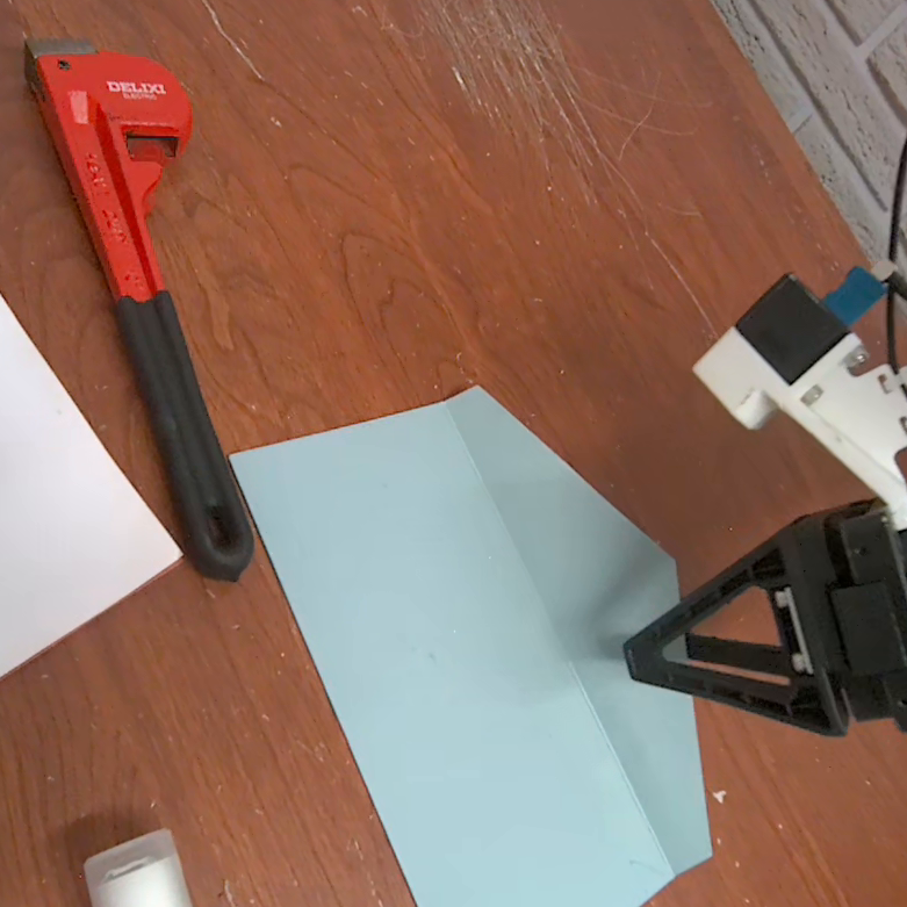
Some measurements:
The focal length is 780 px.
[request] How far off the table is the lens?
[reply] 27.6 cm
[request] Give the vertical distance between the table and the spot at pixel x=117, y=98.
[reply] 2.1 cm
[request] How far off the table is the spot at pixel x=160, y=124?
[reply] 2.1 cm
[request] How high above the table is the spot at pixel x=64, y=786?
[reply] 0.0 cm
